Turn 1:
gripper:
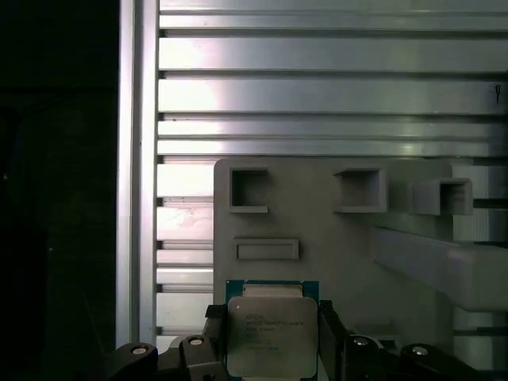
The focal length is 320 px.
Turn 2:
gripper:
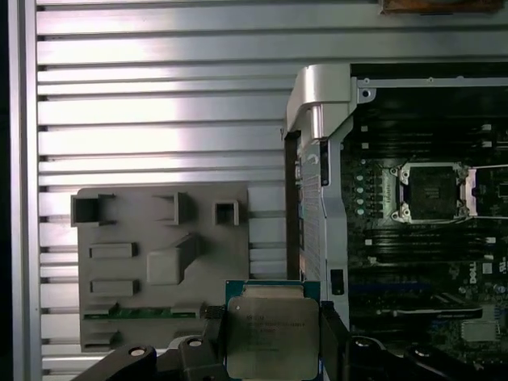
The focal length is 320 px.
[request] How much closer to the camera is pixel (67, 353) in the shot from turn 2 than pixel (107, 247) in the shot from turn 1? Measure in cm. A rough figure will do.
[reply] 71
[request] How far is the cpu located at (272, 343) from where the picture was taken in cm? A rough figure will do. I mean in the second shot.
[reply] 15
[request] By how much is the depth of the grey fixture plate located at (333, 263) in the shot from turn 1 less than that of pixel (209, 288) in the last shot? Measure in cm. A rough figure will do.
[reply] 12
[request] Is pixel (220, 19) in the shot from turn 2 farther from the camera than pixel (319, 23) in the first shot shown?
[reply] Yes.
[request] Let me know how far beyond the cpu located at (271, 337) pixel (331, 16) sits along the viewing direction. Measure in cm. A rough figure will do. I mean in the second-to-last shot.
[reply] 15
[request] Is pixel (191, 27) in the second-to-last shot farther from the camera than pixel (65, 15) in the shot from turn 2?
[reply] No.
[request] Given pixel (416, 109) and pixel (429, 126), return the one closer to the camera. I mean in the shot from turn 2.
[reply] pixel (416, 109)
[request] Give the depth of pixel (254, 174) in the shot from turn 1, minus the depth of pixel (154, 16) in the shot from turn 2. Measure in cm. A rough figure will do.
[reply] -14
